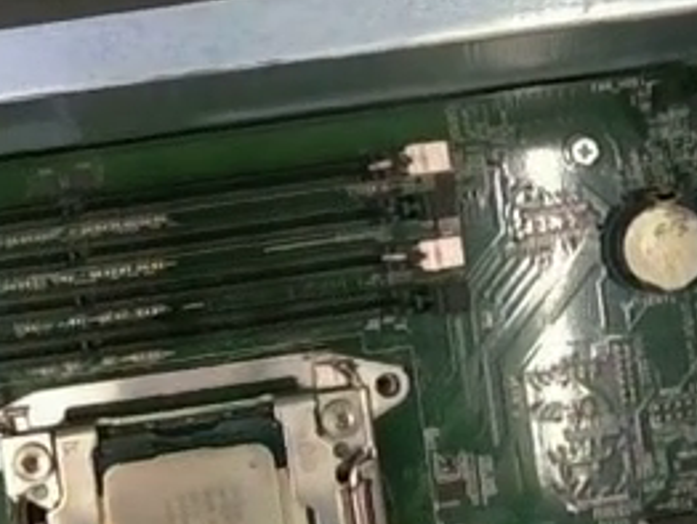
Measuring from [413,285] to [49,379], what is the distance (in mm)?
84

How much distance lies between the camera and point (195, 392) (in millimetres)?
238

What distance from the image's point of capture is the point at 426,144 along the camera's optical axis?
229mm

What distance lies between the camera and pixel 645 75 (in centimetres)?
25.7

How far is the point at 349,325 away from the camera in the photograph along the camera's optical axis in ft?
0.81

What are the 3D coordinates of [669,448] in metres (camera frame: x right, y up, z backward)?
(0.072, -0.042, -0.261)

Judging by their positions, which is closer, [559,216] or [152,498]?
[152,498]

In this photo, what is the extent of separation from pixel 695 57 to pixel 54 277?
5.97 inches

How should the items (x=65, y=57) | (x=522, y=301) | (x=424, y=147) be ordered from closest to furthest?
(x=65, y=57) < (x=424, y=147) < (x=522, y=301)

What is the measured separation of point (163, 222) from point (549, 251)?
0.09 m

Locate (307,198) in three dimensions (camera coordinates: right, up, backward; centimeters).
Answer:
(-1.0, 1.4, -24.1)

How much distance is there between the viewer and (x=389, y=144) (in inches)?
9.59

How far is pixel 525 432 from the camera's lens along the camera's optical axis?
254mm

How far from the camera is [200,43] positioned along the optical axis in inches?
3.59

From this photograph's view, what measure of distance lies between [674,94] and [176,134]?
0.377ft

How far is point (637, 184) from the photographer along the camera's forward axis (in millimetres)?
258

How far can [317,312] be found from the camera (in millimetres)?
242

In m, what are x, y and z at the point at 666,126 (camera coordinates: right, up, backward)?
(0.072, 0.032, -0.258)

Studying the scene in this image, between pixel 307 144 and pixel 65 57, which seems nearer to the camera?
pixel 65 57

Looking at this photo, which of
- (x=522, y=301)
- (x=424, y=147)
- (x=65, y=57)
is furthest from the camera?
(x=522, y=301)

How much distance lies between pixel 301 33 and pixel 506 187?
0.538 ft

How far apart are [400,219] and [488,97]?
36 mm

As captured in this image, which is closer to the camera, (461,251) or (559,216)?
(461,251)
